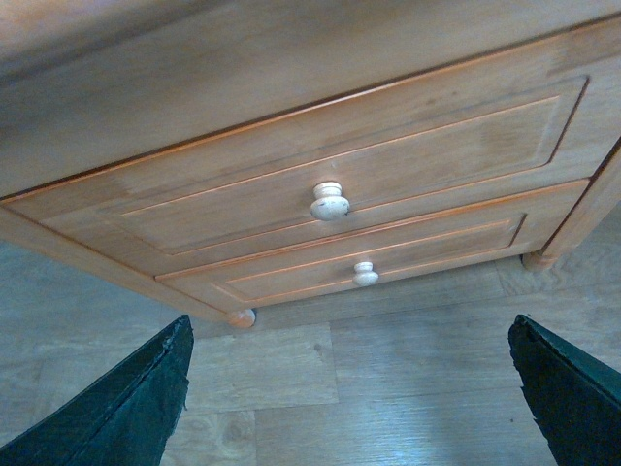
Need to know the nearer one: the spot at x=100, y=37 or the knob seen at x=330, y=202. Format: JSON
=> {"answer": "spot at x=100, y=37"}
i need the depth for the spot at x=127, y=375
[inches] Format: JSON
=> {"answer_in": 3.0}
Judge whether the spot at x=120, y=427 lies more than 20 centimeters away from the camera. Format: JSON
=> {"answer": false}
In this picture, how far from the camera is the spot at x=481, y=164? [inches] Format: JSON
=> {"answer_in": 9.6}
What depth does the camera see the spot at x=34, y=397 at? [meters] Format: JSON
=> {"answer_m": 0.645}
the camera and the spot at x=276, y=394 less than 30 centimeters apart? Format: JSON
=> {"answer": false}
